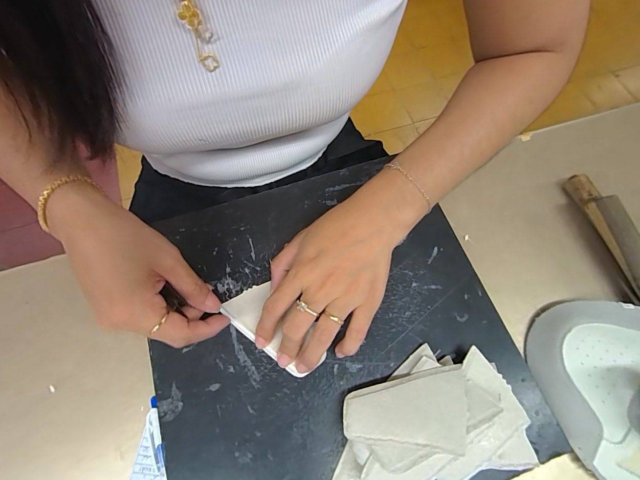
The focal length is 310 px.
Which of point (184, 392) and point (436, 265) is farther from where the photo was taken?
point (436, 265)

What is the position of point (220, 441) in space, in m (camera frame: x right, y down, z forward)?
(-0.078, 0.158, 0.242)

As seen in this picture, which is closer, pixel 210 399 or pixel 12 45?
pixel 12 45

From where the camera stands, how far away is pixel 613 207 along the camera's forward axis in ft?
1.00

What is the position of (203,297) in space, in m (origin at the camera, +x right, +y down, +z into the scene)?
(-0.094, 0.047, 0.249)

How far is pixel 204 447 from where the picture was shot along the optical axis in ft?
0.79

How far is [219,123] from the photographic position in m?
0.21

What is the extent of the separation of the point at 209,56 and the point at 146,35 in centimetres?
3.2

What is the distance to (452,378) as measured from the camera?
9.42 inches

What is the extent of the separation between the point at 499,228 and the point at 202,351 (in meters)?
0.32

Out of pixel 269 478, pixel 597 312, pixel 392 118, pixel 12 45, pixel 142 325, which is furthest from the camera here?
pixel 392 118

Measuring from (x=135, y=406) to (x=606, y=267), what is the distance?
1.563 feet

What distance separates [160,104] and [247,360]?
0.669ft

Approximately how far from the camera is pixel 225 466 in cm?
23.6

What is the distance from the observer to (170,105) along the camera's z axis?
194mm

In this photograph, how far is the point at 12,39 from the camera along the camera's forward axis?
130 mm

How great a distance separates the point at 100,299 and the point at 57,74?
0.13 metres

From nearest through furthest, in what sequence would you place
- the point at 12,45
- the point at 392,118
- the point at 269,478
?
the point at 12,45 → the point at 269,478 → the point at 392,118

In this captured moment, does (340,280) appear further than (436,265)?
No

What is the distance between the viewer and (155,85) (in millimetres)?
182

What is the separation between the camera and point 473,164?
10.10 inches

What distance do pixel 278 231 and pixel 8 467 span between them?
0.30 metres

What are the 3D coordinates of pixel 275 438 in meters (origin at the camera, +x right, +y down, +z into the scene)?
(-0.035, 0.156, 0.243)
